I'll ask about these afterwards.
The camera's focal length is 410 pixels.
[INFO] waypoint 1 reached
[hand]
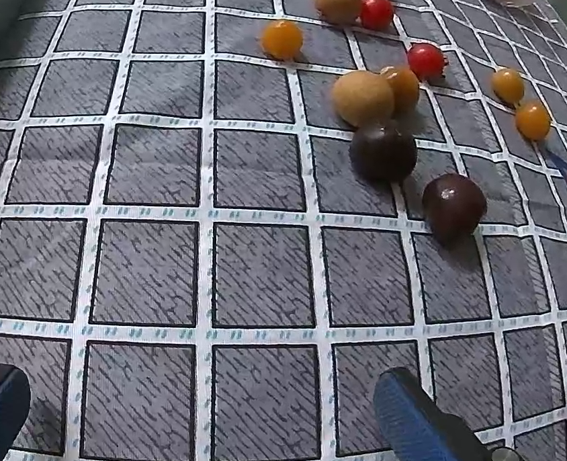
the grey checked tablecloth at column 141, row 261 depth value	13.0 cm
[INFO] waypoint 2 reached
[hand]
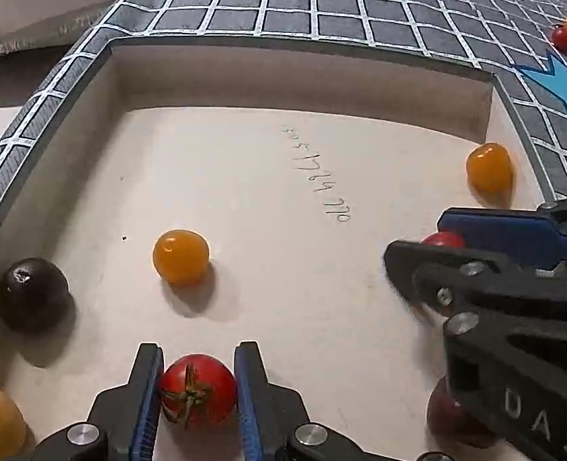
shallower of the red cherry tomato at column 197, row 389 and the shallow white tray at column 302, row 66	the red cherry tomato
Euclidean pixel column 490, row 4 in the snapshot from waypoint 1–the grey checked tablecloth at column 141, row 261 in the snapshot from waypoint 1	37.3 cm
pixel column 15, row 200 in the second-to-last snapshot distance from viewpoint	12.8 cm
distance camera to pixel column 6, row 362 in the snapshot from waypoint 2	11.9 cm
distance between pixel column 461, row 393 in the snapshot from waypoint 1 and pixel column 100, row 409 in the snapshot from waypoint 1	12.5 cm
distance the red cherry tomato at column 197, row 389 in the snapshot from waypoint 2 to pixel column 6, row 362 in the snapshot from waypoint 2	7.8 cm
